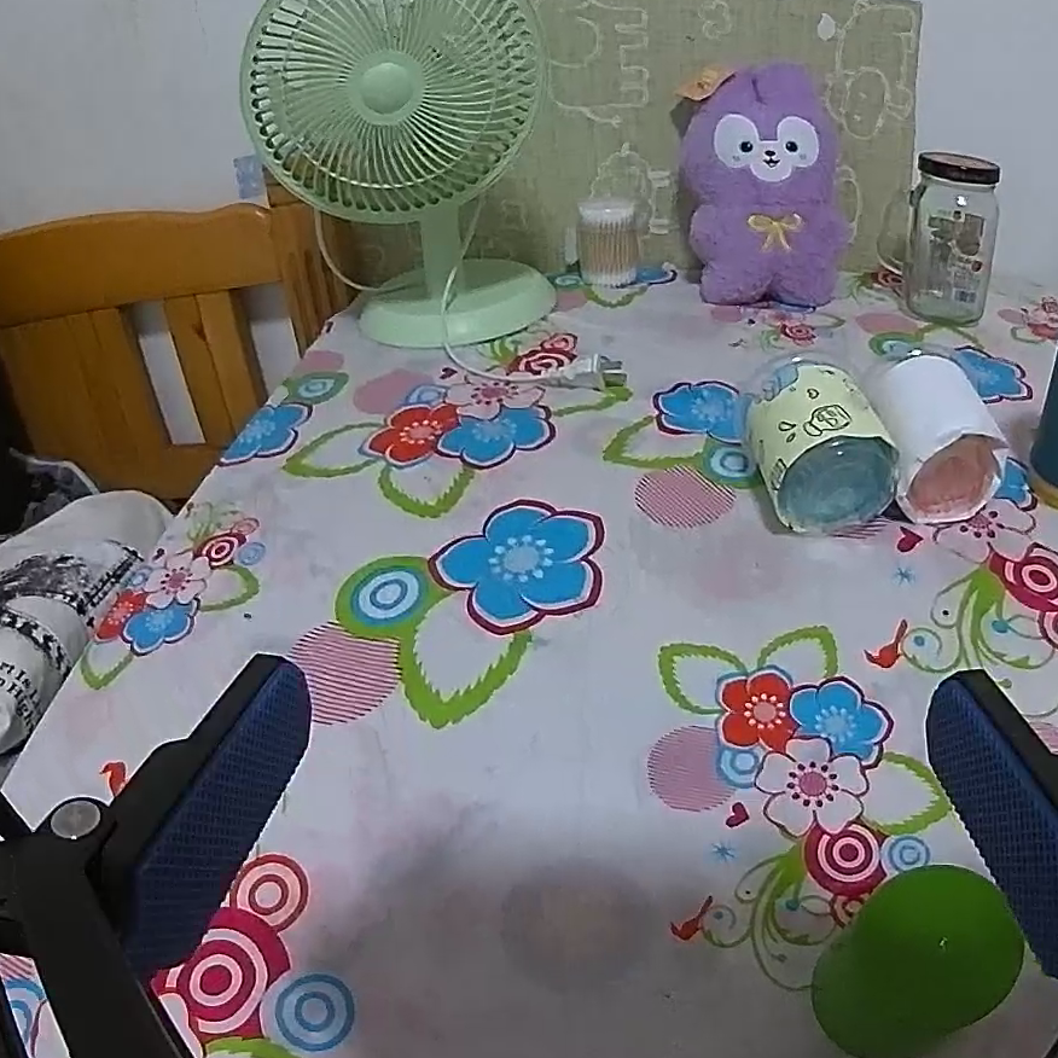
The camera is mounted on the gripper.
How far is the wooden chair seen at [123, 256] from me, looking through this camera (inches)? 26.1 in.
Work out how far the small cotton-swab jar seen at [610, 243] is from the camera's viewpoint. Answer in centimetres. 66.2 cm.
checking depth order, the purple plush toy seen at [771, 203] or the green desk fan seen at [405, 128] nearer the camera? The green desk fan.
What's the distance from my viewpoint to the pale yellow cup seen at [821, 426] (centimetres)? 33.6 cm.
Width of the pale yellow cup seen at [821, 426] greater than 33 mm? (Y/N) Y.
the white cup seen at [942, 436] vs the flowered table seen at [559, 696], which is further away The white cup.
